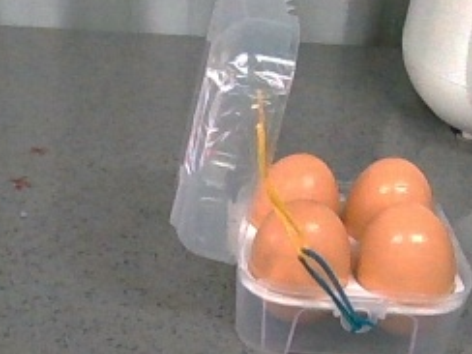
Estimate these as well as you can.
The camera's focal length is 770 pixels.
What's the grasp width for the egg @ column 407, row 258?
About 38 millimetres, judging by the image.
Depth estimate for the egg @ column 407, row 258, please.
About 311 millimetres.
